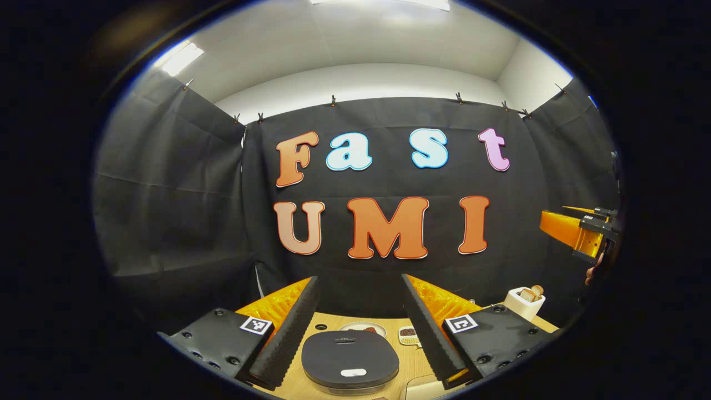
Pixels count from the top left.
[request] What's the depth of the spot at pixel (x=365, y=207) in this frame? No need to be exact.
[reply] 797 mm
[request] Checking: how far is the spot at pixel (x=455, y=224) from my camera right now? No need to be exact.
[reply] 688 mm
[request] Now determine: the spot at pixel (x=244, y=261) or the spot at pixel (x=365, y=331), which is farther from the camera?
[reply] The spot at pixel (x=244, y=261)
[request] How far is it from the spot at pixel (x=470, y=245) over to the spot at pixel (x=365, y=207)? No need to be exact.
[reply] 521 mm
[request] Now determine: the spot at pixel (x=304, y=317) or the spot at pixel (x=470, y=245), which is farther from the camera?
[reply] The spot at pixel (x=470, y=245)
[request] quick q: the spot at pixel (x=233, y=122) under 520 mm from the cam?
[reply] No
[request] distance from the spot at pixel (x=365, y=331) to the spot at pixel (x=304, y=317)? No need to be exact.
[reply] 403 mm
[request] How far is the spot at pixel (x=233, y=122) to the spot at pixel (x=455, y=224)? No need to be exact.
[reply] 1494 mm
